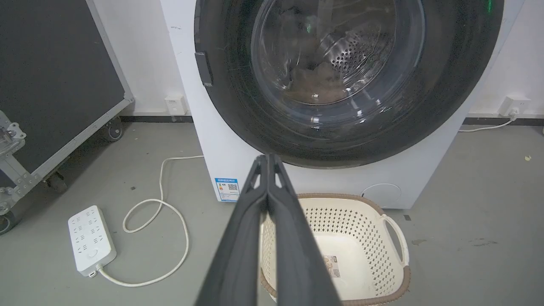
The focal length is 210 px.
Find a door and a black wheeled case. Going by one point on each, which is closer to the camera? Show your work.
Door: at (238, 106), depth: about 43.1 cm
Black wheeled case: at (51, 85), depth: about 69.2 cm
Comparison: 43.1 < 69.2
Closer: door
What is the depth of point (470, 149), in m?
0.866
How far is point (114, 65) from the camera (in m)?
0.971
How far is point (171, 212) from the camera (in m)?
0.704
